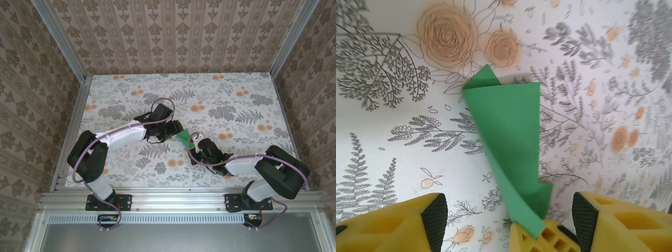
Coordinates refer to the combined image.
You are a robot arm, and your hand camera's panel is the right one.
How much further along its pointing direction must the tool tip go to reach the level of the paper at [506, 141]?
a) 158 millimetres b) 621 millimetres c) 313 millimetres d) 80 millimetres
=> d
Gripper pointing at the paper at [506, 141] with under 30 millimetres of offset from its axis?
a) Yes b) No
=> a
